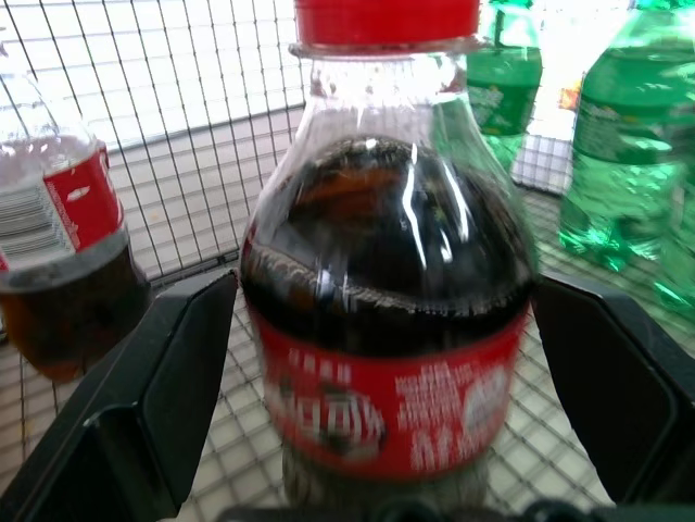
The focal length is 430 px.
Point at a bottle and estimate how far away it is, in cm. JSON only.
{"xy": [391, 315], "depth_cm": 6.9}
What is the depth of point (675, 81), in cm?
20.2
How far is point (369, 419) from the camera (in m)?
0.078
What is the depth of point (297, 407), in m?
0.082
